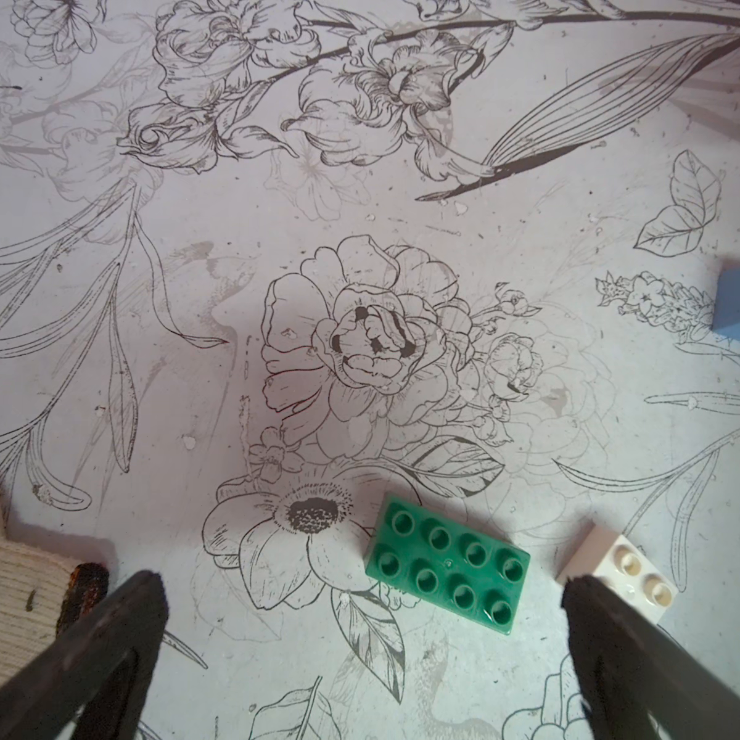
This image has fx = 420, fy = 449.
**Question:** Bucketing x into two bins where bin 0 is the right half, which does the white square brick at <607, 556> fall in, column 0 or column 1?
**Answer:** column 0

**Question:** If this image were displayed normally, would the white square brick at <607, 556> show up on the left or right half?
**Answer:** right

